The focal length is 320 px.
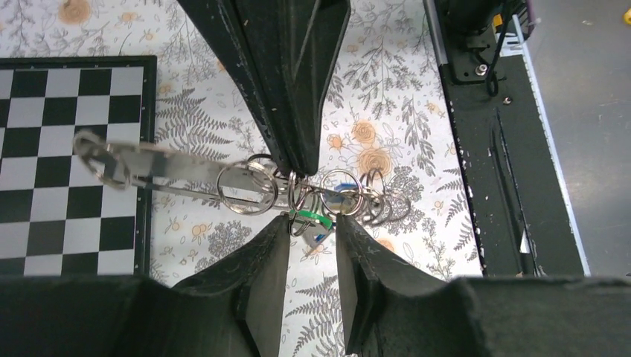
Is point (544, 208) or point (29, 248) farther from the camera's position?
point (544, 208)

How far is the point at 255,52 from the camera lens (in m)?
0.100

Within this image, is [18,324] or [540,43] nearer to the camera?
[18,324]

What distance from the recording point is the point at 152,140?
0.368 metres

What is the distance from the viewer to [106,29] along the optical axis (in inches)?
16.07

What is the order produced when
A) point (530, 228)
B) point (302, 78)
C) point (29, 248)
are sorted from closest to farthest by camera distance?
point (302, 78), point (29, 248), point (530, 228)

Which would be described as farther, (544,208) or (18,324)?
(544,208)

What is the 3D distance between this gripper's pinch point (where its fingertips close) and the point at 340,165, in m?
0.246

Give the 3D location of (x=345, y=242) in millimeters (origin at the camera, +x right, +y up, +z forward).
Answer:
(10, -20, 107)

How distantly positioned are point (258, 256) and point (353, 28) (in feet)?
1.370

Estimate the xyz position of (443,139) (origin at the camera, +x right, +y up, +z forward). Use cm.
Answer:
(16.2, 5.4, 40.7)

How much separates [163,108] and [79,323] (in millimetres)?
410

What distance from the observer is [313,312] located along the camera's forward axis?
0.352 m

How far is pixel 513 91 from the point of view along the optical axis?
16.74 inches

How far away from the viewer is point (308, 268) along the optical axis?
1.185 ft

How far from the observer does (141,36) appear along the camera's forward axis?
1.344 feet

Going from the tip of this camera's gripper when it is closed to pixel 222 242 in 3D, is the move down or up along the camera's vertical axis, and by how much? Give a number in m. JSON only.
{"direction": "down", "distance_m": 0.049}

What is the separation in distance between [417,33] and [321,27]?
36.4 centimetres

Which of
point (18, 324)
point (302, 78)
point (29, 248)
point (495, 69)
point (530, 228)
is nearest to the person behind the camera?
point (18, 324)

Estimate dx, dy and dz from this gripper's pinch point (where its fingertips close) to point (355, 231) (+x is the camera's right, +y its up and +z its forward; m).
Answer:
(0.016, 0.001, -0.034)

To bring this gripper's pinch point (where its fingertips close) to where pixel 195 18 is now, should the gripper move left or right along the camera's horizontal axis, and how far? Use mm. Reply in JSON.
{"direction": "left", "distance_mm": 36}

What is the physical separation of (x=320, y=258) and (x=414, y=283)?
11.85 inches

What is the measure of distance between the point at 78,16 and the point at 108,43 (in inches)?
2.22

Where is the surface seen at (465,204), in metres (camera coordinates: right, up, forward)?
(0.182, -0.028, 0.390)

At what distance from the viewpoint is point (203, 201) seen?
370mm

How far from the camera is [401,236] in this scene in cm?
37.6

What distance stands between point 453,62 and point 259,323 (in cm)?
44.5
